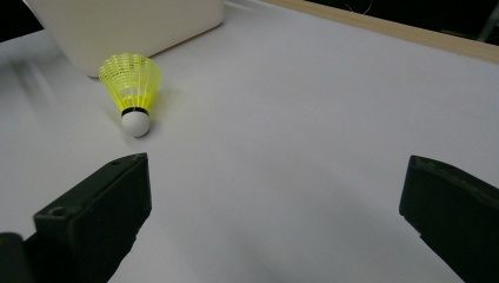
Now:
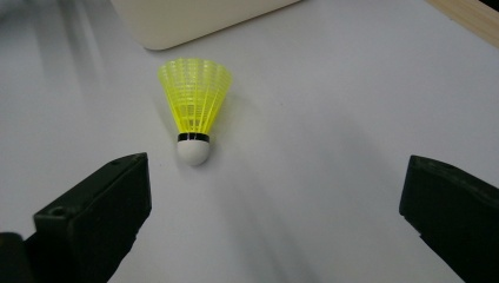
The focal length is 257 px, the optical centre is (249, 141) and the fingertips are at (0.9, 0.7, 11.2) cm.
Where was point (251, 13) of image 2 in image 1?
[174, 39]
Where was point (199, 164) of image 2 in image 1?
[142, 135]
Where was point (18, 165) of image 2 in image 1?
out of view
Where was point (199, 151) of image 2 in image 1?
[140, 121]
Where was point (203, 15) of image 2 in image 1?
[134, 42]
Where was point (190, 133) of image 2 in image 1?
[129, 108]
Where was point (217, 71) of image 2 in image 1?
[145, 62]
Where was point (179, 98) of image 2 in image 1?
[117, 85]
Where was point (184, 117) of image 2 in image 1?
[123, 98]
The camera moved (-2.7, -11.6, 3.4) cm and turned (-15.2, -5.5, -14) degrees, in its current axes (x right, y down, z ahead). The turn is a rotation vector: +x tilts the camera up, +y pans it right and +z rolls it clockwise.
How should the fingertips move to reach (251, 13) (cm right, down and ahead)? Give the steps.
In image 1: (174, 39)
Lens distortion: small
Corrected for the turn = (174, 39) rotated by (15.2, 5.5, 14) degrees = (229, -63)
Disparity in y = -63 - 13 = -76 px
Pixels from centre = -63 - 141 = -204 px
Depth = (focal length * move down - pixels from centre * move ahead) / disparity = (257 * (-11.6) - (-204) * 3.4) / (-76) = (-2981.2 - (-693.6)) / (-76) = -2287.6 / (-76) = 30.1 cm
Right of the camera = (x - centre x) * depth / focal length = (251 - 249) * 30.1 / 257 = 0.2 cm
Down from the camera = (y - centre y) * depth / focal length = (13 - 141) * 30.1 / 257 = -15.0 cm
Offset = (right, down, depth) - fingertips = (0.2, -15.0, 30.1) - (0.9, 0.7, 11.2) = (-0.7, -15.7, 18.9) cm
Between the fingers? no
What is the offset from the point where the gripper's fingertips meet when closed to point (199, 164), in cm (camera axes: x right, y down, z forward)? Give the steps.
In image 1: (142, 135)
Lens distortion: small
Corrected for the turn = (142, 135) rotated by (15.2, 5.5, 14) degrees = (178, 43)
Disparity in y = 43 - 164 = -121 px
Pixels from centre = 43 - 141 = -98 px
Depth = (focal length * move down - pixels from centre * move ahead) / disparity = (257 * (-11.6) - (-98) * 3.4) / (-121) = (-2981.2 - (-333.2)) / (-121) = -2648 / (-121) = 21.9 cm
Right of the camera = (x - centre x) * depth / focal length = (199 - 249) * 21.9 / 257 = -4.3 cm
Down from the camera = (y - centre y) * depth / focal length = (164 - 141) * 21.9 / 257 = 2.0 cm
Offset = (right, down, depth) - fingertips = (-4.3, 2.0, 21.9) - (0.9, 0.7, 11.2) = (-5.2, 1.3, 10.7) cm
Between the fingers? no
